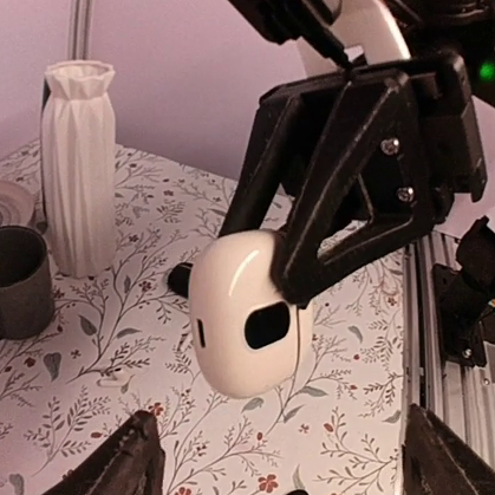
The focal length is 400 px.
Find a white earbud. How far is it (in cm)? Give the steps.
Position in the image: (253, 337)
Edge pixels: (192, 328), (289, 303)
Apparent span = √((289 − 192)² + (328 − 303)²) = 100 px
Physical span ≈ 3.0 cm
Distance = focal length × physical span ÷ apparent span = 400 × 3.0 ÷ 100 = 12.0 cm
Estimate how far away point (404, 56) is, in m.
0.151
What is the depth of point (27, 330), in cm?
34.4
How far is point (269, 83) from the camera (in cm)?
65.1
